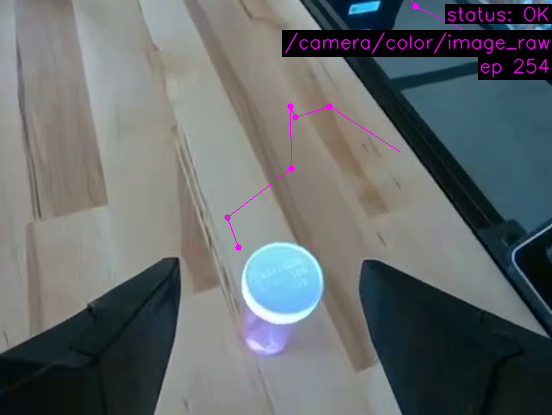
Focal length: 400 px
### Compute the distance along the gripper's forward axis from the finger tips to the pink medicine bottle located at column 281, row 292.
~1.4 cm

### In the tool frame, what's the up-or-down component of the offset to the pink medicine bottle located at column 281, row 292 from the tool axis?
down by 1.3 cm

